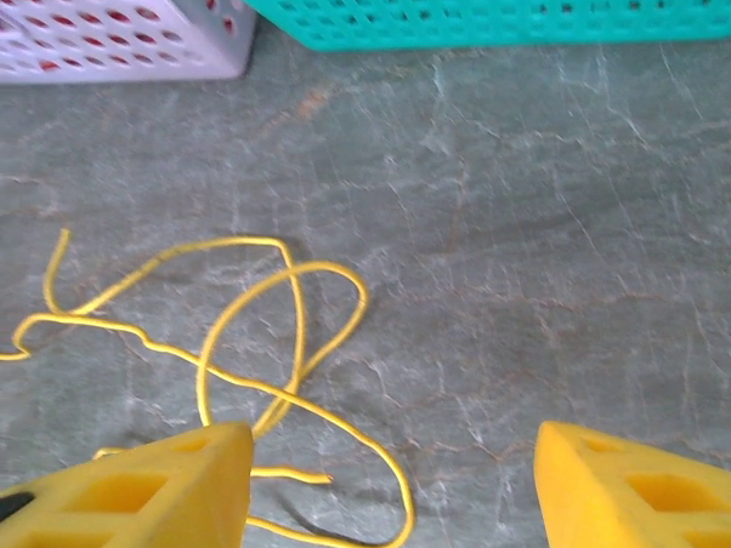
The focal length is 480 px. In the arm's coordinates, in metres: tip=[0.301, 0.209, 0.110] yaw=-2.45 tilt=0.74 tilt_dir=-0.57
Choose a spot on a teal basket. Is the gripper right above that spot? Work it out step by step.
Teal basket: pixel (330, 15)
Going straight down, the gripper lands at: (461, 416)
Offset right in the picture: about -0.042 m
Offset up in the picture: about 0.155 m
Picture right, in the arm's axes = (cos(yaw), sin(yaw)) = (cos(-2.45), sin(-2.45)) = (-0.770, -0.638)
Picture up, in the arm's axes = (-sin(yaw), cos(yaw)) = (0.638, -0.770)
Move = offset right * picture right + offset up * picture up = -0.042 * (-0.770, -0.638) + 0.155 * (0.638, -0.770) = (0.131, -0.093) m
Goal = tip + move = (0.301, 0.209) + (0.131, -0.093) = (0.432, 0.116) m
Length of the move = sqrt(0.131^2 + (-0.093)^2) = 0.161 m
Lined up (within 0.02 m)? 0.161 >= 0.02, so no
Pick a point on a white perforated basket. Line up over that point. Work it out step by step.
White perforated basket: pixel (68, 30)
Going straight down, the gripper lands at: (461, 416)
Offset right in the picture: about -0.164 m
Offset up in the picture: about 0.166 m
Picture right, in the arm's axes = (cos(yaw), sin(yaw)) = (cos(-2.45), sin(-2.45)) = (-0.770, -0.638)
Picture up, in the arm's axes = (-sin(yaw), cos(yaw)) = (0.638, -0.770)
Move = offset right * picture right + offset up * picture up = -0.164 * (-0.770, -0.638) + 0.166 * (0.638, -0.770) = (0.232, -0.023) m
Goal = tip + move = (0.301, 0.209) + (0.232, -0.023) = (0.533, 0.186) m
Length of the move = sqrt(0.232^2 + (-0.023)^2) = 0.233 m
Lined up already (within 0.02 m)? 0.233 >= 0.02, so no
